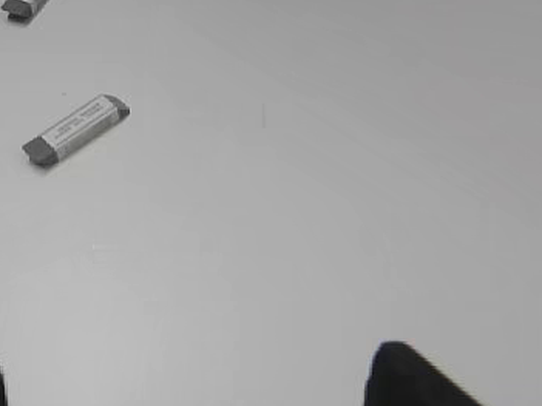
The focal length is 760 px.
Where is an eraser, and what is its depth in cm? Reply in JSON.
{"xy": [98, 115], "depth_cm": 42.1}
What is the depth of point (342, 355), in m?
0.354
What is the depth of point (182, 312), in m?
0.367
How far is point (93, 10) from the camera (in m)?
0.478
